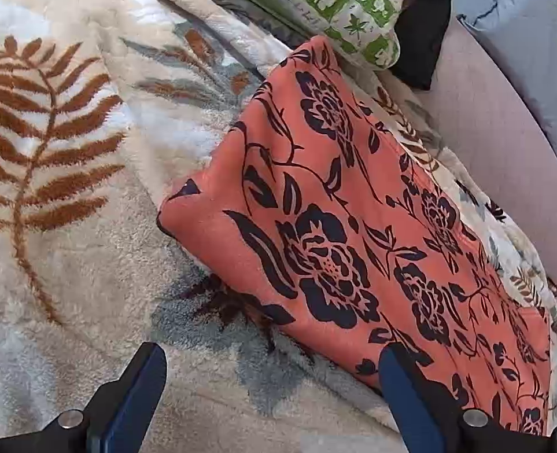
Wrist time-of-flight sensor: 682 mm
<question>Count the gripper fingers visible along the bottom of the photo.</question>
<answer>There are two gripper fingers.</answer>
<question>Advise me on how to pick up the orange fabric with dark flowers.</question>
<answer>Pinch a fold and lift gently</answer>
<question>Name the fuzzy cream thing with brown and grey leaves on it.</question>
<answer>A blanket</answer>
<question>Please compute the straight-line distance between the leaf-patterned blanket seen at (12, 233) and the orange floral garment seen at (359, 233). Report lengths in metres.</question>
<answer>0.19 m</answer>
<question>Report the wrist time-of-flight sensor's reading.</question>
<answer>682 mm</answer>
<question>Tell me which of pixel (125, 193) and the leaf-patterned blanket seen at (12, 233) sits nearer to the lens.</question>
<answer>the leaf-patterned blanket seen at (12, 233)</answer>
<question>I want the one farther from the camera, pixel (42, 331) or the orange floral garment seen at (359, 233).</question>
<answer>the orange floral garment seen at (359, 233)</answer>
